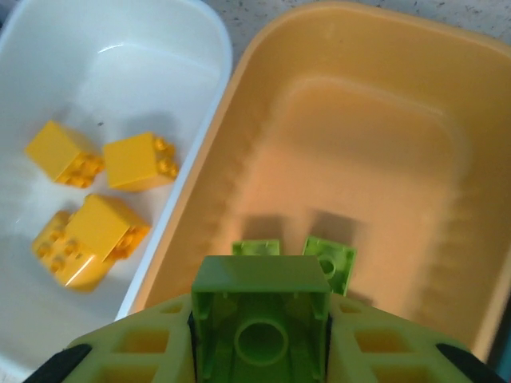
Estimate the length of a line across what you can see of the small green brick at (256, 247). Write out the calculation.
Physical span ≈ 3.2 cm
Opposite edges: (231, 247), (279, 247)
Span in pixels = 279 - 231 = 48 px
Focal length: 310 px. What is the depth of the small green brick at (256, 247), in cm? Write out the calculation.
Depth = focal length × physical span / span in pixels = 310 × 3.2 / 48 = 20.7 cm
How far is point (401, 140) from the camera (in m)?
0.217
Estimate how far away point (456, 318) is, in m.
0.160
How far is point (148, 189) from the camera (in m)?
0.243
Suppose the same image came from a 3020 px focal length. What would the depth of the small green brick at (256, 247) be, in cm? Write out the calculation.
Depth = focal length × physical span / span in pixels = 3020 × 3.2 / 48 = 201.3 cm
